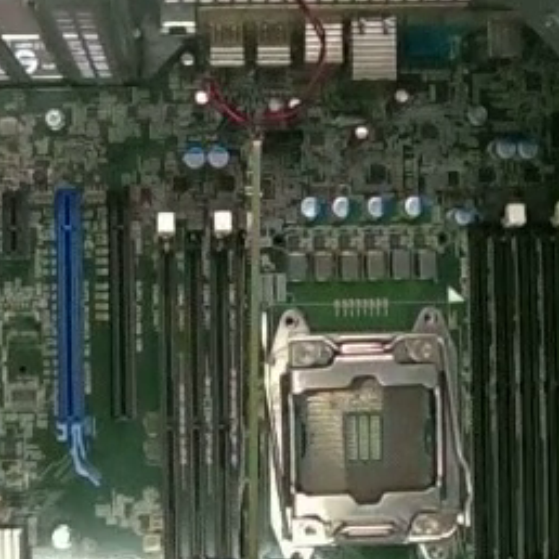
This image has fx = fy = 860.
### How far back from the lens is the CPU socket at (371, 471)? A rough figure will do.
Its depth is about 34 cm.

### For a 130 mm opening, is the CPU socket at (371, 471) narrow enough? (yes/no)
Yes.

